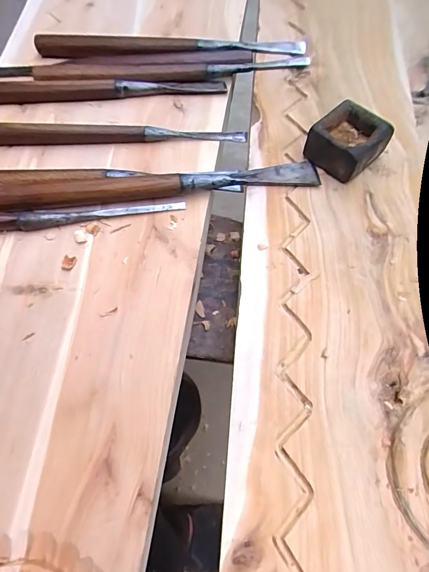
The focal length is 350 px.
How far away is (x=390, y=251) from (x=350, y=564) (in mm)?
186

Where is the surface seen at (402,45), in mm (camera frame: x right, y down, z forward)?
(187, -239, 350)

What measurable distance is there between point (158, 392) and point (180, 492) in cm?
62.0

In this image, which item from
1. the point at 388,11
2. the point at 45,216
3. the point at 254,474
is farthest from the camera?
the point at 388,11

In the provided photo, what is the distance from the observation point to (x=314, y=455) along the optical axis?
0.637 feet

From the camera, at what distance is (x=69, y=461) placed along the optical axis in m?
0.200

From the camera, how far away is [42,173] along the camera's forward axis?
0.270 m

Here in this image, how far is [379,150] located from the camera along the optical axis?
272mm

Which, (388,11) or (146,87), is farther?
(388,11)

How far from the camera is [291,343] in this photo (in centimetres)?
22.2

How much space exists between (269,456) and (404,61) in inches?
14.71

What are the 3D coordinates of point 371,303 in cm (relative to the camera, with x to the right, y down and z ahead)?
(10.3, 1.1, 23.1)

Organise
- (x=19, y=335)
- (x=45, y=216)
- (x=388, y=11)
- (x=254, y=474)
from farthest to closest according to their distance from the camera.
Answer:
1. (x=388, y=11)
2. (x=45, y=216)
3. (x=19, y=335)
4. (x=254, y=474)

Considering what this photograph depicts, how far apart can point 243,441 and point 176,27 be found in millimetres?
435

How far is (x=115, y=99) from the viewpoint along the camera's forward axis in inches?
12.97

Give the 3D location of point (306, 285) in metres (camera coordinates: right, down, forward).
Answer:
(0.062, 0.000, 0.237)

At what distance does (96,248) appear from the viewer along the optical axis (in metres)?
0.261

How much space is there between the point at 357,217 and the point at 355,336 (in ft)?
0.300

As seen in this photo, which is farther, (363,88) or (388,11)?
(388,11)

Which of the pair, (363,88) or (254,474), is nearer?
(254,474)

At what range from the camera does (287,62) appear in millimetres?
336

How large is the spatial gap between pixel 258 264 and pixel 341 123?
0.442 ft

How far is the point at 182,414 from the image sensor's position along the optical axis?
0.349m
